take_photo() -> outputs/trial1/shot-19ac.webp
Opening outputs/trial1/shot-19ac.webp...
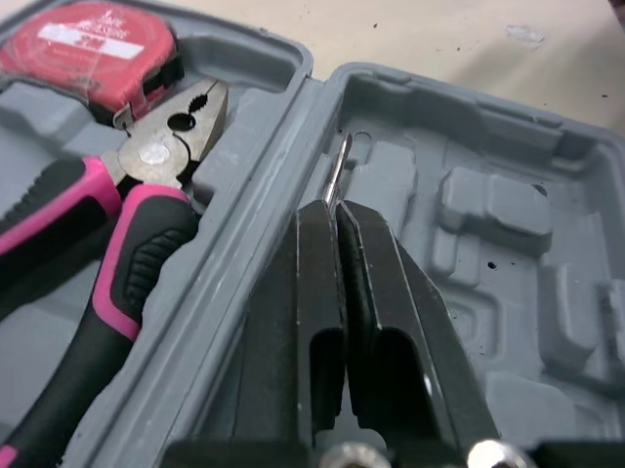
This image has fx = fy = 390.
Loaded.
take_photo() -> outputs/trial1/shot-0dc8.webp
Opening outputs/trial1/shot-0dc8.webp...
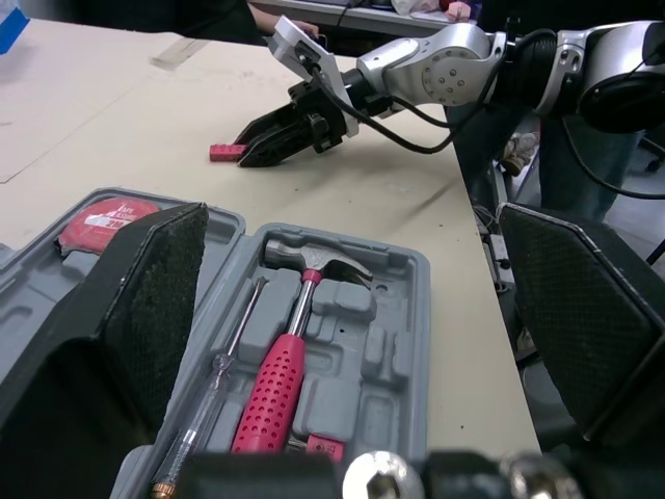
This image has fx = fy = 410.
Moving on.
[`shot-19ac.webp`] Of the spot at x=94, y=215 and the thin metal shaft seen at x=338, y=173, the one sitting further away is the thin metal shaft seen at x=338, y=173.
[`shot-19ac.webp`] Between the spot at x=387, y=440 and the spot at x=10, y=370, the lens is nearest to the spot at x=387, y=440.
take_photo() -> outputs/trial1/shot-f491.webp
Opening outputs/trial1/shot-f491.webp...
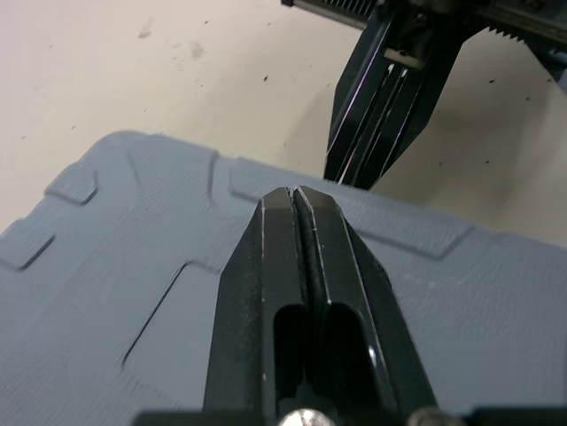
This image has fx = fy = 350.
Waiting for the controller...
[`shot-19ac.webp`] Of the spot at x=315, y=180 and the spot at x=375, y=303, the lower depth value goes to the spot at x=375, y=303.
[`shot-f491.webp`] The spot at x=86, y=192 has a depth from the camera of 4.7 in.
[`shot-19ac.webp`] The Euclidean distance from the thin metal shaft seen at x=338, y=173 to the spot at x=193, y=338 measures 2.8 in.
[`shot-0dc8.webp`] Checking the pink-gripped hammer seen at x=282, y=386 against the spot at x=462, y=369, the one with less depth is the pink-gripped hammer seen at x=282, y=386.
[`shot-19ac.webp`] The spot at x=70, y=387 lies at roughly 3.1 in from the camera.
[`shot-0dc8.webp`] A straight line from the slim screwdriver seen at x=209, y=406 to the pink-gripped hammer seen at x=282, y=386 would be 1.4 in long.
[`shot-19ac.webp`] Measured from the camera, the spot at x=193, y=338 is 3.3 in away.
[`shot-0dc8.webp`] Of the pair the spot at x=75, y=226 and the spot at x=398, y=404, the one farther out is the spot at x=75, y=226.
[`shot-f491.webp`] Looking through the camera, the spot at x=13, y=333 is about 3.8 in away.
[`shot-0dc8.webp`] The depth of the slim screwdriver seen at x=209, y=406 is 7.4 in.
